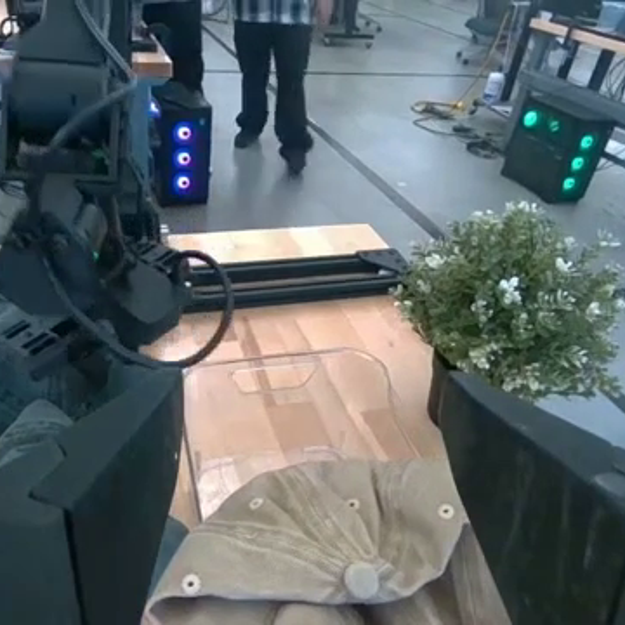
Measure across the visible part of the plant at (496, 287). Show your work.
Real size ≈ 16.3 cm
Edge pixels: (415, 255), (610, 334)
Size in the image = √((610 − 415)² + (334 − 255)²) = 210 px
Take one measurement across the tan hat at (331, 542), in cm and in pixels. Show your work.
Real size ≈ 13.8 cm
Edge pixels: (184, 542), (455, 542)
Size in the image = 455 − 184 = 271 px
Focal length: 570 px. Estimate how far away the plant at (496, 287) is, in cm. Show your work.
Depth = focal length × real size ÷ size in the image = 570 × 16.3 ÷ 210 = 44.2 cm
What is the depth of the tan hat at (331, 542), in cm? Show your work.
Depth = focal length × real size ÷ size in the image = 570 × 13.8 ÷ 271 = 29.0 cm
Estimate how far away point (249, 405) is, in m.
0.56
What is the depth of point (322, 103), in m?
4.54
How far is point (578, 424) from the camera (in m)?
1.80
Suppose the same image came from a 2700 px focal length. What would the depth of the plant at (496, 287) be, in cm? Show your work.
Depth = focal length × real size ÷ size in the image = 2700 × 16.3 ÷ 210 = 209.6 cm
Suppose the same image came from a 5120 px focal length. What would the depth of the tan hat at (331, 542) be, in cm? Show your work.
Depth = focal length × real size ÷ size in the image = 5120 × 13.8 ÷ 271 = 260.7 cm
